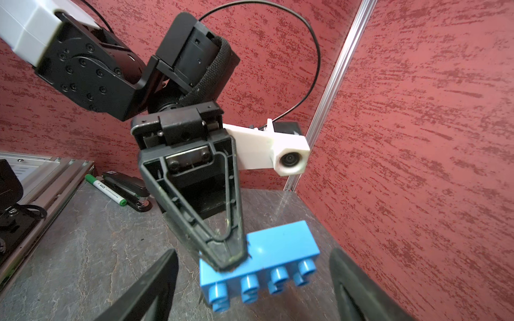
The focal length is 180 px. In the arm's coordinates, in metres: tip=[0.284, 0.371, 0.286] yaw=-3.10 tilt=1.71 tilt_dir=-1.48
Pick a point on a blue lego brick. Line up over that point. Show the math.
Blue lego brick: pixel (282, 248)
Where the gripper would land: (254, 259)
Error right in the image ≈ 0.013 m
Error up in the image ≈ 0.004 m
Image right, in the arm's axes = (cos(yaw), sin(yaw)) = (cos(-3.10), sin(-3.10)) = (-0.999, -0.042)
Image up, in the arm's axes = (-sin(yaw), cos(yaw)) = (0.042, -0.999)
Move = error right × image right + error up × image up = 0.013 × (-0.999, -0.042) + 0.004 × (0.042, -0.999) = (-0.013, -0.005) m
Goal = tip + move = (0.284, 0.371) + (-0.013, -0.005) = (0.271, 0.366) m
Distance to move = √((-0.013)² + (-0.005)²) = 0.014 m
Lined up already (within 0.02 m)? 0.014 < 0.02, so yes
